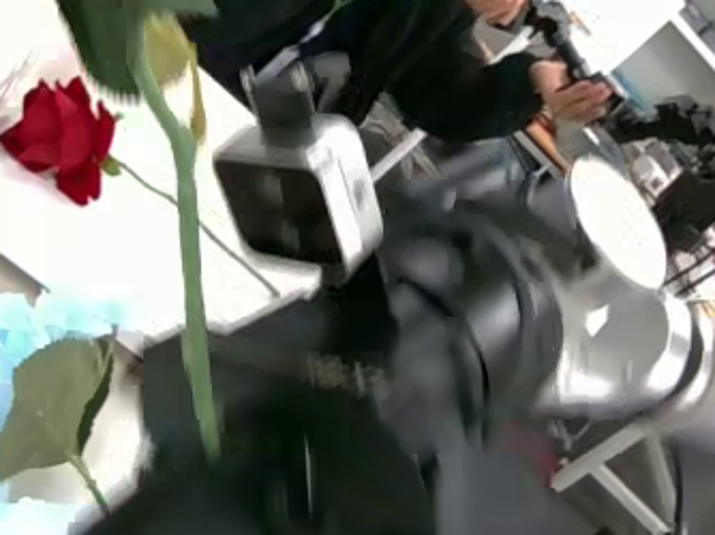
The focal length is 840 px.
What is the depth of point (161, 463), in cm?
23.1
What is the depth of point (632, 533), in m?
2.875
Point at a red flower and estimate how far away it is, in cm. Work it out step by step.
Position in the image: (63, 129)
Edges: (25, 104), (106, 159)
Size in the image = sqrt((106 - 25)**2 + (159 - 104)**2) = 98 px
Actual size ~ 7.6 cm
Depth = focal length * actual size / size in the image = 840 * 7.6 / 98 = 65.1 cm
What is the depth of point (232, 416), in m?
0.230
